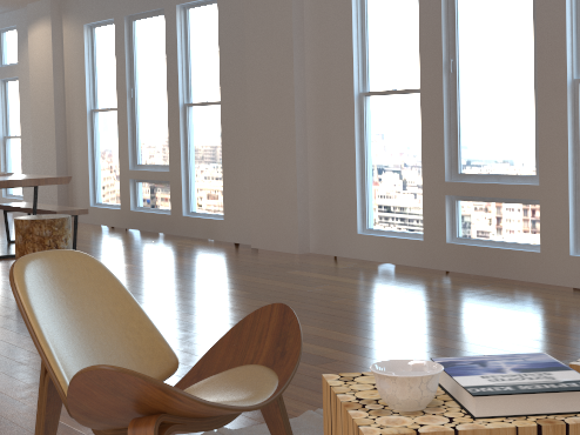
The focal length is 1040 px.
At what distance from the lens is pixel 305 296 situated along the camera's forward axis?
264 inches

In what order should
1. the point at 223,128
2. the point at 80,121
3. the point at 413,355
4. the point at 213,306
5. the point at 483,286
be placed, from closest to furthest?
the point at 413,355 → the point at 213,306 → the point at 483,286 → the point at 223,128 → the point at 80,121

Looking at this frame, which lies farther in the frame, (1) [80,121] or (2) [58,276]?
(1) [80,121]

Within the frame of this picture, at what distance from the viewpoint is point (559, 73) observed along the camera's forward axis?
22.2 ft

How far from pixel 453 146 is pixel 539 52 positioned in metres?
1.04

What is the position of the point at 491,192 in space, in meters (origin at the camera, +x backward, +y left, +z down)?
(-7.30, -1.40, -0.18)

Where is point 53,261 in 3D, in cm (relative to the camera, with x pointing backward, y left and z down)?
(-319, 73, 14)

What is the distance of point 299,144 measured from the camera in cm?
881

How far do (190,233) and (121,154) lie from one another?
1594 millimetres

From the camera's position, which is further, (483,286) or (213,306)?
(483,286)

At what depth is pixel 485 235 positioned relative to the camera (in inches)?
294

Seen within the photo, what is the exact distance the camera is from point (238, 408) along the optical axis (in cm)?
274

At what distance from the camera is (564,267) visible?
270 inches

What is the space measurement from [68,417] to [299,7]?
5436mm

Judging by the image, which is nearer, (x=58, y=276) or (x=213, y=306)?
(x=58, y=276)

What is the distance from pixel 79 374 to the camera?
256 centimetres

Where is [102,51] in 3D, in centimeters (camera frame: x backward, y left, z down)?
(-1190, 217, -192)

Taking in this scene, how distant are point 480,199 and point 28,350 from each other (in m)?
3.56

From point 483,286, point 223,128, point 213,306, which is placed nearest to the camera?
point 213,306

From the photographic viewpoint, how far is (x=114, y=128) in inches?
462

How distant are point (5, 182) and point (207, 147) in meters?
2.27

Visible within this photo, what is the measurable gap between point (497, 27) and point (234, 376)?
4.78 meters

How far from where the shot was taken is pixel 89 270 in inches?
129
